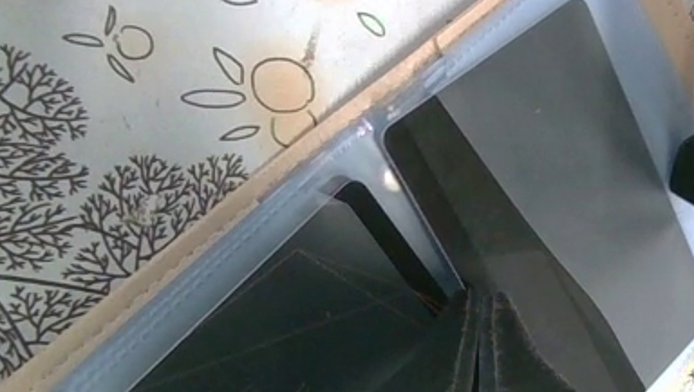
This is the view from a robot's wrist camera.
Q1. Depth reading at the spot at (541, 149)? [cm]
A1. 15.5 centimetres

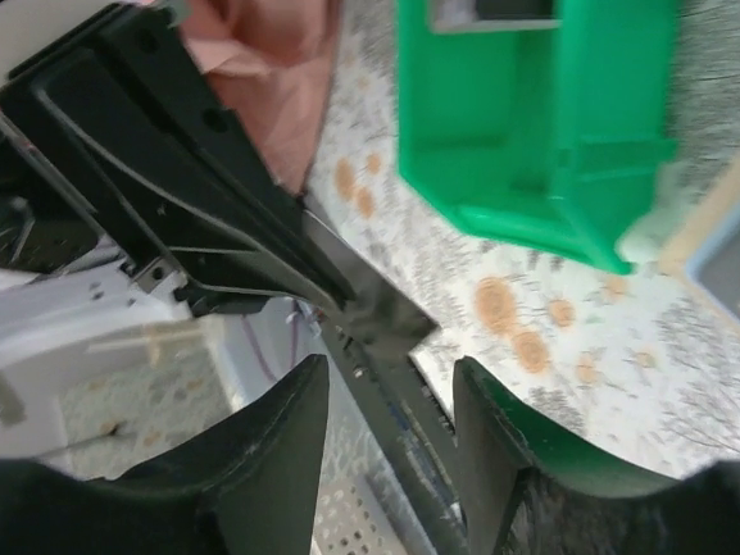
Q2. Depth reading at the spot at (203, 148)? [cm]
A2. 20.1 centimetres

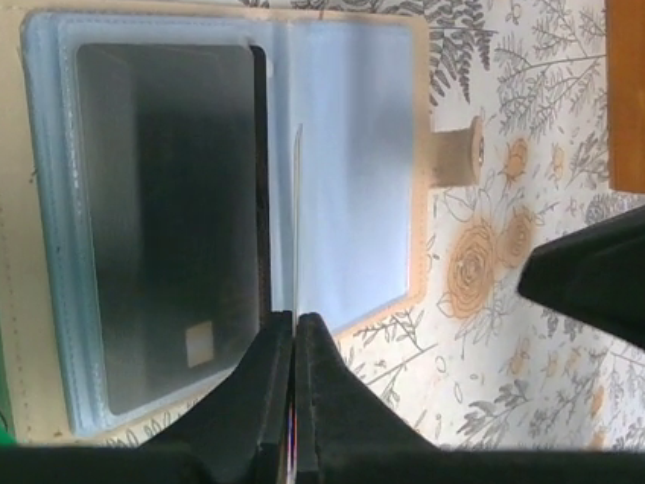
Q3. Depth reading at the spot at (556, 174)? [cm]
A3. 33.7 centimetres

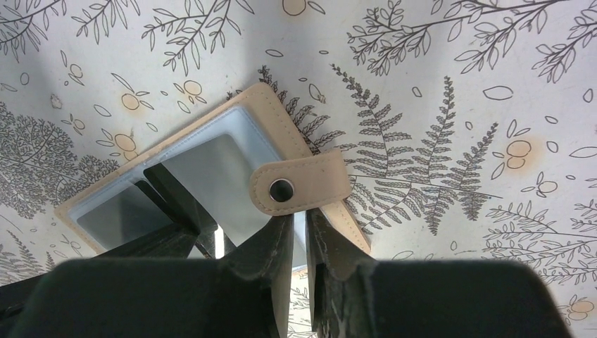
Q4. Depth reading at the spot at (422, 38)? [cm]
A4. 10.9 centimetres

